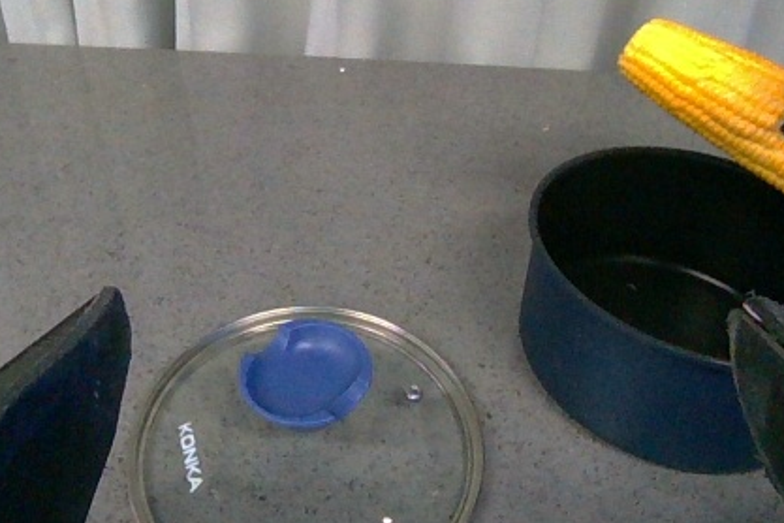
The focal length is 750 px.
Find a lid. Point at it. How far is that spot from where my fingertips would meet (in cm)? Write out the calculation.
Where the fingertips would meet: at (419, 320), depth ≈ 10.2 cm
Lid: at (311, 450), depth ≈ 35.6 cm
Forward = object depth − fingertip depth = 35.6 − 10.2 = 25.4 cm
Right of the fingertips ≈ -2.9 cm
Down from the fingertips ≈ 11.6 cm
Straight-line distance = √(forward² + right² + down²) = √(25.4² + (-2.9)² + 11.6²) = 28.1 cm
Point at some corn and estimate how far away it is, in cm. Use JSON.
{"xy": [734, 95], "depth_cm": 34.4}
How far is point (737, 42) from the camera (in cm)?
69.2
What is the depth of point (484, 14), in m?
0.703
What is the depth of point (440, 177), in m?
0.563
